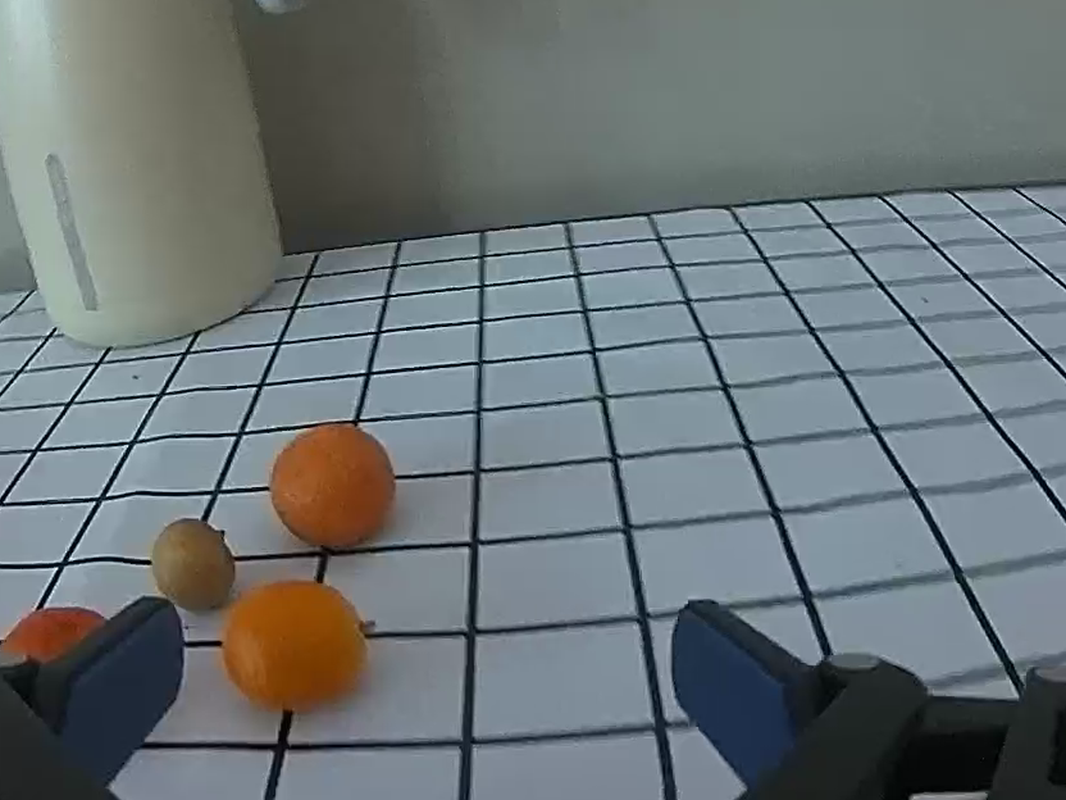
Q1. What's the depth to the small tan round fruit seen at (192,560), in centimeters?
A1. 27

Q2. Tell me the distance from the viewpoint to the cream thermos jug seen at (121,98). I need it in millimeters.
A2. 411

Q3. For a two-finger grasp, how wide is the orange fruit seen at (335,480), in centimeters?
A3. 4

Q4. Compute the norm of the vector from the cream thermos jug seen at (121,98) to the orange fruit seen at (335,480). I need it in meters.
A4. 0.23

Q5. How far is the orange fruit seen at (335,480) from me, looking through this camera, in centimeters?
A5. 29

